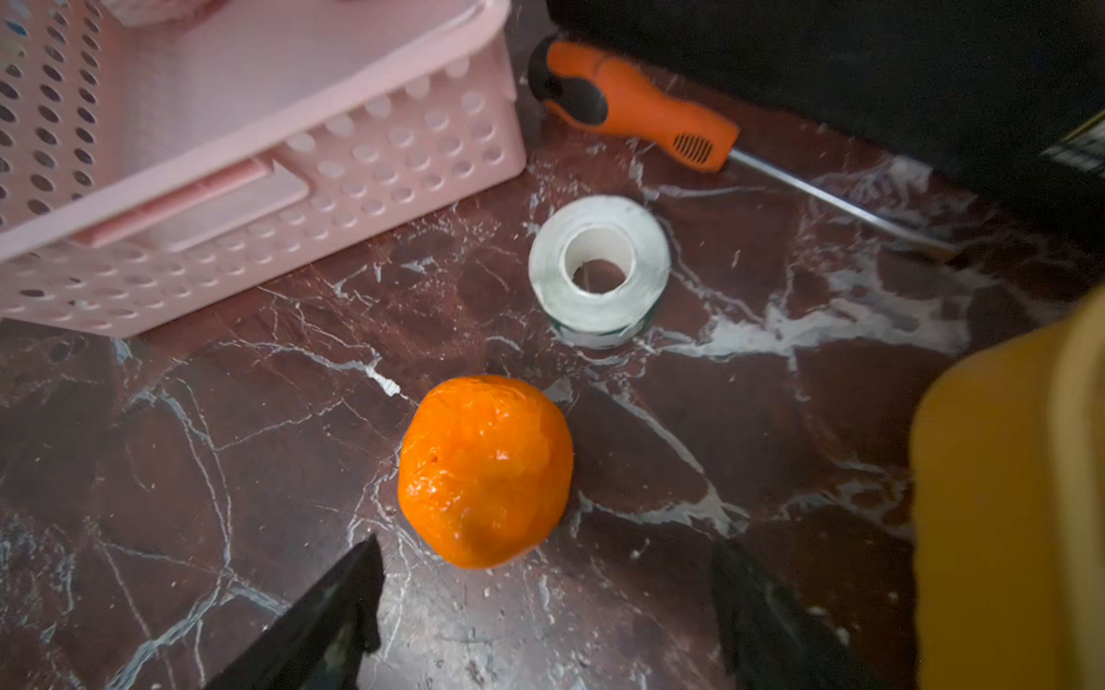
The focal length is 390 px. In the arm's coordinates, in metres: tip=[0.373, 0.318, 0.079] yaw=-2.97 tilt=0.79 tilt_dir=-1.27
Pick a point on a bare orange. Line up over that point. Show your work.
Bare orange: pixel (484, 469)
Where the gripper would land: (565, 529)
Error right in the picture ≈ -0.023 m
Error up in the picture ≈ 0.021 m
Picture right, in the arm's axes = (cos(yaw), sin(yaw)) = (cos(-2.97), sin(-2.97)) = (-0.985, -0.171)
Picture up, in the arm's axes = (-sin(yaw), cos(yaw)) = (0.171, -0.985)
Move = error right × picture right + error up × picture up = -0.023 × (-0.985, -0.171) + 0.021 × (0.171, -0.985) = (0.026, -0.017) m
Target = tip + move = (0.373, 0.318) + (0.026, -0.017) = (0.399, 0.301) m
Distance to move = √(0.026² + (-0.017)²) = 0.031 m
Lined up to begin with (within 0.02 m)? 0.031 ≥ 0.02, so no
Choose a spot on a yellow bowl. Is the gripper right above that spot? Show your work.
Yellow bowl: pixel (986, 478)
Where the gripper would land: (565, 529)
Error right in the picture ≈ 0.114 m
Error up in the picture ≈ 0.020 m
Picture right, in the arm's axes = (cos(yaw), sin(yaw)) = (cos(-2.97), sin(-2.97)) = (-0.985, -0.171)
Picture up, in the arm's axes = (-sin(yaw), cos(yaw)) = (0.171, -0.985)
Move = error right × picture right + error up × picture up = 0.114 × (-0.985, -0.171) + 0.020 × (0.171, -0.985) = (-0.109, -0.039) m
Target = tip + move = (0.373, 0.318) + (-0.109, -0.039) = (0.264, 0.279) m
Distance to move = √((-0.109)² + (-0.039)²) = 0.116 m
Lined up (within 0.02 m)? 0.116 ≥ 0.02, so no
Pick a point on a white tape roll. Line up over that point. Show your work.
White tape roll: pixel (597, 268)
Where the gripper would land: (565, 529)
Error right in the picture ≈ 0.016 m
Error up in the picture ≈ 0.105 m
Picture right, in the arm's axes = (cos(yaw), sin(yaw)) = (cos(-2.97), sin(-2.97)) = (-0.985, -0.171)
Picture up, in the arm's axes = (-sin(yaw), cos(yaw)) = (0.171, -0.985)
Move = error right × picture right + error up × picture up = 0.016 × (-0.985, -0.171) + 0.105 × (0.171, -0.985) = (0.002, -0.106) m
Target = tip + move = (0.373, 0.318) + (0.002, -0.106) = (0.375, 0.212) m
Distance to move = √(0.002² + (-0.106)²) = 0.106 m
Lined up to begin with (within 0.02 m)? 0.106 ≥ 0.02, so no
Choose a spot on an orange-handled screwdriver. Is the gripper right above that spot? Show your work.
Orange-handled screwdriver: pixel (633, 108)
Where the gripper would land: (565, 529)
Error right in the picture ≈ 0.034 m
Error up in the picture ≈ 0.164 m
Picture right, in the arm's axes = (cos(yaw), sin(yaw)) = (cos(-2.97), sin(-2.97)) = (-0.985, -0.171)
Picture up, in the arm's axes = (-sin(yaw), cos(yaw)) = (0.171, -0.985)
Move = error right × picture right + error up × picture up = 0.034 × (-0.985, -0.171) + 0.164 × (0.171, -0.985) = (-0.005, -0.167) m
Target = tip + move = (0.373, 0.318) + (-0.005, -0.167) = (0.368, 0.151) m
Distance to move = √((-0.005)² + (-0.167)²) = 0.167 m
Lined up (within 0.02 m)? 0.167 ≥ 0.02, so no
